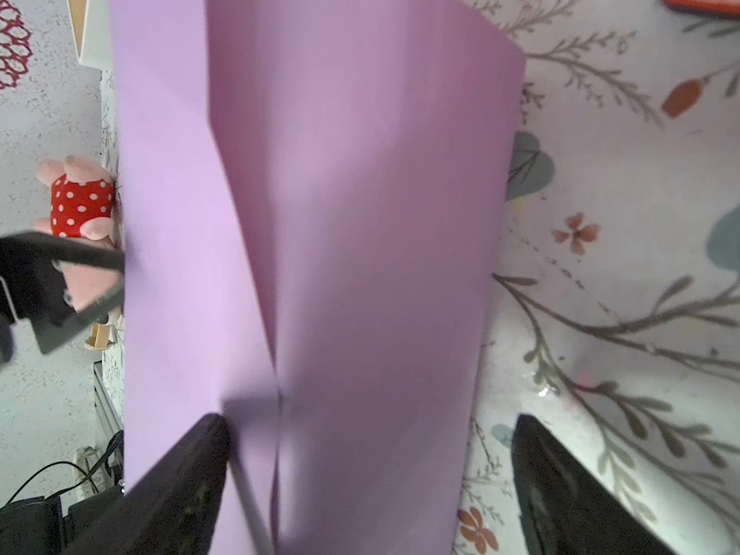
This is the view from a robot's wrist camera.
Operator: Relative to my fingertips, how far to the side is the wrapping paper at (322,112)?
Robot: left by 9 mm
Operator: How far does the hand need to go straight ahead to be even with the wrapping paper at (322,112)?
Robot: approx. 5 mm
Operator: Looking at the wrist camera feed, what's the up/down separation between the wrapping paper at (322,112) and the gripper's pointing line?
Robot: up by 76 mm
